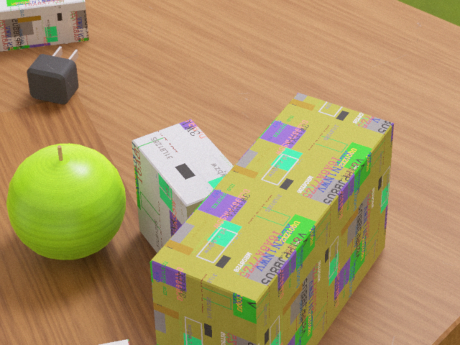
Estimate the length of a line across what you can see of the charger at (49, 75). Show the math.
Actual size ≈ 3.5 cm
Opposite edges: (27, 76), (77, 75)
Size in pixels = √((77 - 27)² + (76 - 75)²) = 50 px
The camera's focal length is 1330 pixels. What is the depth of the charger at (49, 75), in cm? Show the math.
Depth = focal length · actual size / size in pixels = 1330 · 3.5 / 50 = 93.1 cm
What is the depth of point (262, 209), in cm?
70.3
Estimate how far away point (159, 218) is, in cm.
79.5
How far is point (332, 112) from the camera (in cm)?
76.6
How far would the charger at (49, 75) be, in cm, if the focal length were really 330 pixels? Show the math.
Depth = focal length · actual size / size in pixels = 330 · 3.5 / 50 = 23.1 cm
